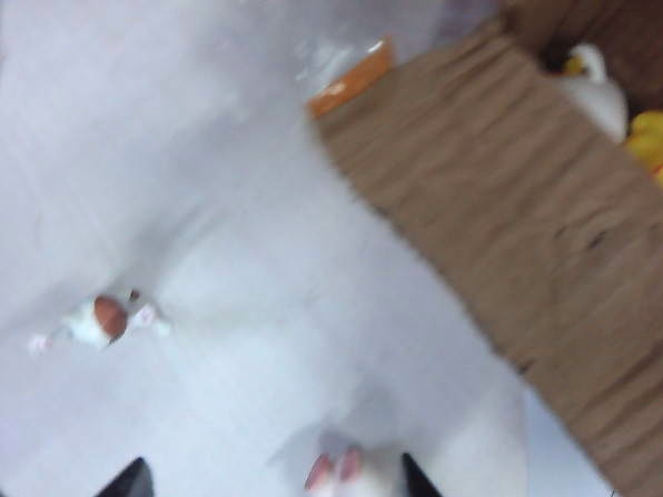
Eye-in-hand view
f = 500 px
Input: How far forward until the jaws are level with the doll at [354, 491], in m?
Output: The doll at [354, 491] is 0.070 m ahead.
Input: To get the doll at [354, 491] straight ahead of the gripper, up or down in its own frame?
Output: For pointing at the doll at [354, 491], the required vertical shift in gripper coordinates is down.
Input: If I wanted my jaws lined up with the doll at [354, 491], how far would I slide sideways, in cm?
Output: 1.9 cm to the right to line up with the doll at [354, 491].
